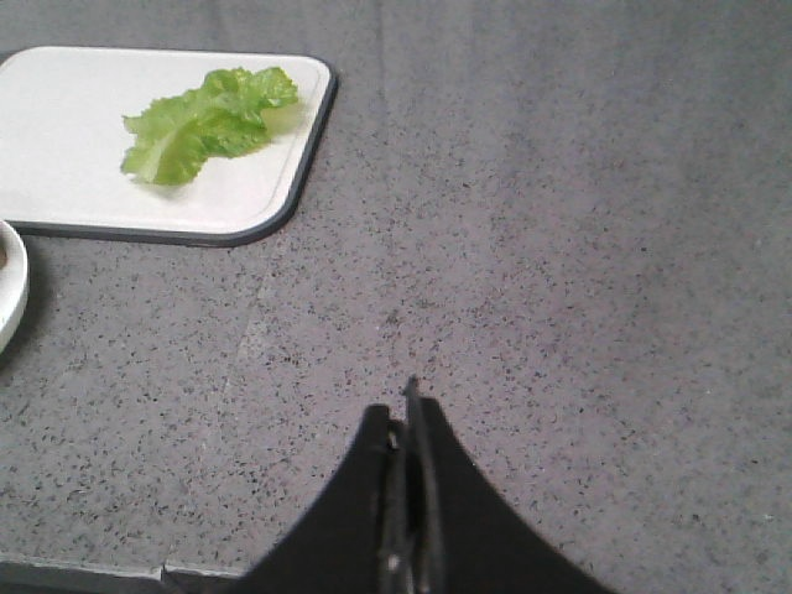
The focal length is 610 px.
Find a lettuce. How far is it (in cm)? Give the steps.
Position in the image: (215, 120)
Edges: (121, 163), (293, 83)
Apparent size = √((293 − 121)² + (163 − 83)²) = 190 px
Physical size ≈ 14.0 cm
Distance = focal length × physical size / apparent size = 610 × 14.0 / 190 = 44.9 cm
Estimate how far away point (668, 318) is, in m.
0.349
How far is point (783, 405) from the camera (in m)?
0.311
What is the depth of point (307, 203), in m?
0.424
